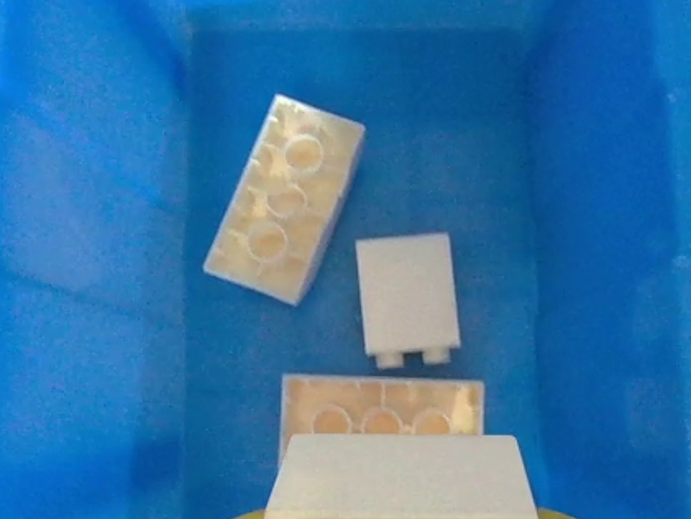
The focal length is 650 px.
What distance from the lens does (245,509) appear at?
0.219 m

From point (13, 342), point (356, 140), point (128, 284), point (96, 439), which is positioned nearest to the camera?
point (13, 342)

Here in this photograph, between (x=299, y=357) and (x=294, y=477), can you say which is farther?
(x=299, y=357)

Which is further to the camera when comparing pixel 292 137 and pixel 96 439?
pixel 292 137

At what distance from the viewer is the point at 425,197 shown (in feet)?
0.773

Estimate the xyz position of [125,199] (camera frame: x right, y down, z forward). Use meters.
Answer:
(-0.063, -0.017, 0.194)

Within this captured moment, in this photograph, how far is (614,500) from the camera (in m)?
0.148

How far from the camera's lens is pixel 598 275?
0.536ft

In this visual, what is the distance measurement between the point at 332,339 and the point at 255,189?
0.189ft

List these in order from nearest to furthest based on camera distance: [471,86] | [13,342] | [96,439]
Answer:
[13,342] < [96,439] < [471,86]

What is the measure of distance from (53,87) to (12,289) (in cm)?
5.0

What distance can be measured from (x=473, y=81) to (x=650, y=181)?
0.122 m

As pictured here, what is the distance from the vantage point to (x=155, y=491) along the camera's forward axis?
0.661ft

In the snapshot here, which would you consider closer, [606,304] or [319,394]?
[606,304]

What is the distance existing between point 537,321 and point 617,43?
0.101 meters

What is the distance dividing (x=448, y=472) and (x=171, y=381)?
6.10 inches

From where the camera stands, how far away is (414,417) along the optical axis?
199mm

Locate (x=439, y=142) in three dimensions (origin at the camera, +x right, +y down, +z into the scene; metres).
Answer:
(0.035, -0.043, 0.240)

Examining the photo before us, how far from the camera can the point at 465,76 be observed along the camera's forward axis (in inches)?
9.55

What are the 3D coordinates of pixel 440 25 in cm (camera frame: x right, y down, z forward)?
(3.6, -8.6, 24.3)

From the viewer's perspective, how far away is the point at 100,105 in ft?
0.593

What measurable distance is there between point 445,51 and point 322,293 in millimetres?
101

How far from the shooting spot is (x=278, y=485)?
0.262ft
